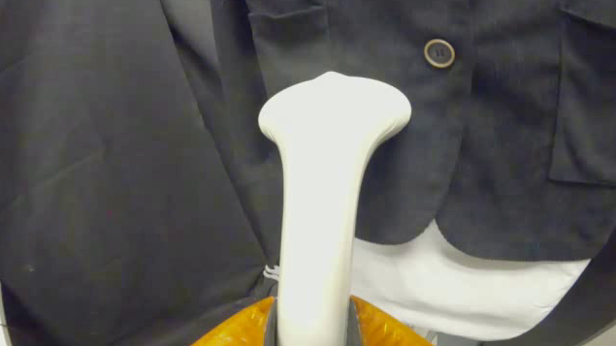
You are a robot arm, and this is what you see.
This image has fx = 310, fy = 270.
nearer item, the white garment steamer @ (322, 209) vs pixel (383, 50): the white garment steamer @ (322, 209)
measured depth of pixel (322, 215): 133 mm
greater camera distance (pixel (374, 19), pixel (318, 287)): pixel (374, 19)
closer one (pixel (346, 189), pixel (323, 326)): pixel (323, 326)
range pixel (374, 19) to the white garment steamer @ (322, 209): 154 mm
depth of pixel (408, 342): 95 mm
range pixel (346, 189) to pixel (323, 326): 69 mm
